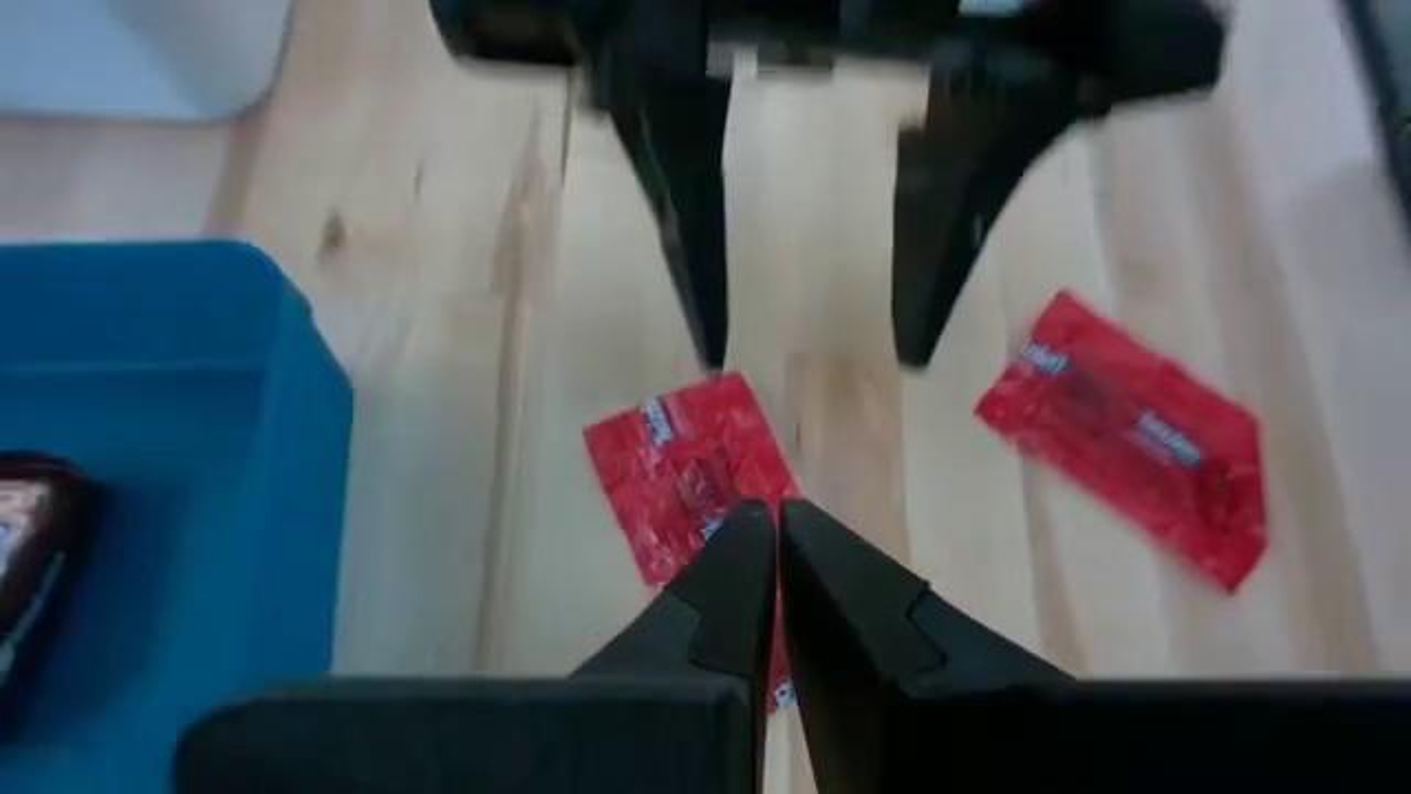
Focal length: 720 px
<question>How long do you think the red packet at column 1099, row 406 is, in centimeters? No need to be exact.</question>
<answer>10 cm</answer>
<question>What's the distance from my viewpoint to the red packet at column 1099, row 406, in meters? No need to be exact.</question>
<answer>0.26 m</answer>
